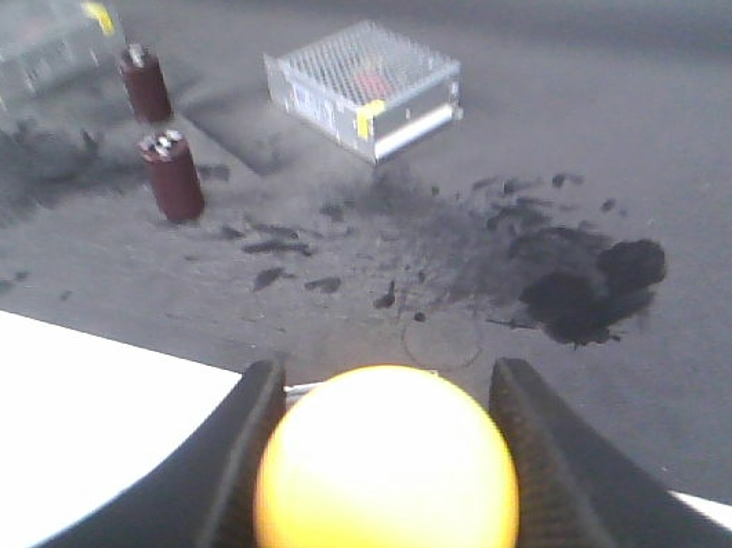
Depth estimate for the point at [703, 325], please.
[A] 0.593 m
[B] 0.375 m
B

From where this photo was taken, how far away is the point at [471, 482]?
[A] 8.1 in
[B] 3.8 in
B

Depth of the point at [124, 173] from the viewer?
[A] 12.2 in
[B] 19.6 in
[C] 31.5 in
B

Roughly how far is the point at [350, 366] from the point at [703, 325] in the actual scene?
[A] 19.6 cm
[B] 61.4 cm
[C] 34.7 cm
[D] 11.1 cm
A

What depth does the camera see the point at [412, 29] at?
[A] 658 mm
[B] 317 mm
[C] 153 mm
A

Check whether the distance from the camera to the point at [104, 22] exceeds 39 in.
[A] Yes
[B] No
B

